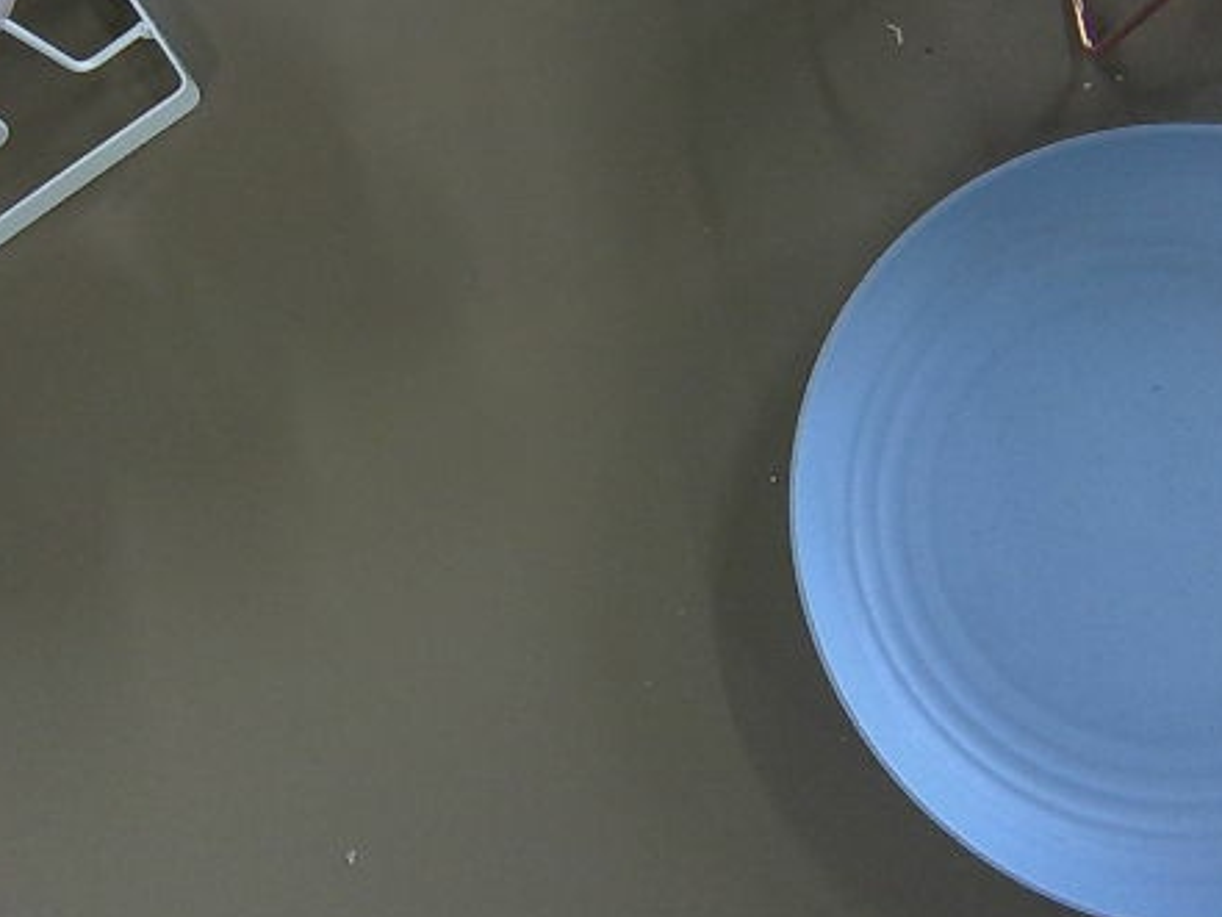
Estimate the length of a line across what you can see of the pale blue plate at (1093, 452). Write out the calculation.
Actual span ~ 22.1 cm
Edge pixels: (1091, 137), (1091, 912)
Span in the image = 912 - 137 = 775 px
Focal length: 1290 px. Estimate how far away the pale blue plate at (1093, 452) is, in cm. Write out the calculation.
Distance = focal length * actual span / span in the image = 1290 * 22.1 / 775 = 36.8 cm
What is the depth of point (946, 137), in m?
0.41
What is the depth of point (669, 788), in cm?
39.0
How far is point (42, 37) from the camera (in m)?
0.43
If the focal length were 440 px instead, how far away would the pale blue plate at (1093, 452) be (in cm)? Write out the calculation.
Distance = focal length * actual span / span in the image = 440 * 22.1 / 775 = 12.5 cm
